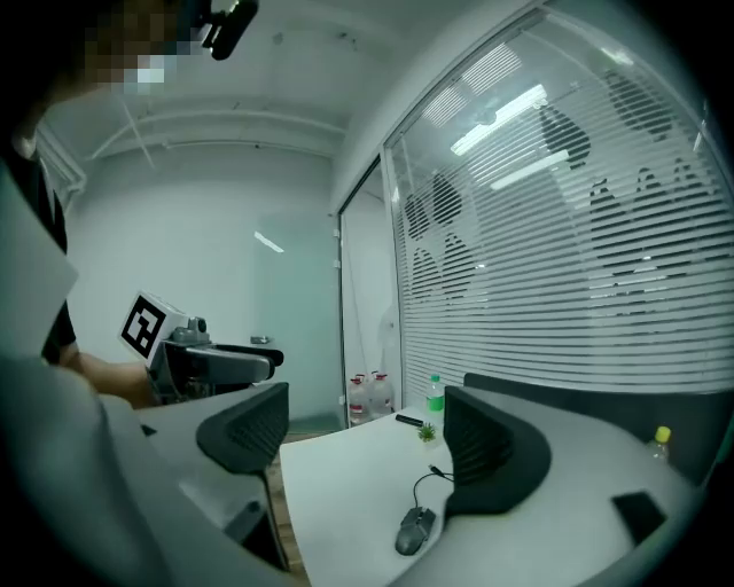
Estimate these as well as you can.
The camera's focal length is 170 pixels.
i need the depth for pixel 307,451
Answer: About 457 mm from the camera.
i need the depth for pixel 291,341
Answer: About 1496 mm from the camera.
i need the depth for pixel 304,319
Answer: About 1545 mm from the camera.
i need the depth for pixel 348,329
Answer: About 1747 mm from the camera.
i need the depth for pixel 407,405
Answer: About 784 mm from the camera.
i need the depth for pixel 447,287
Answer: About 649 mm from the camera.
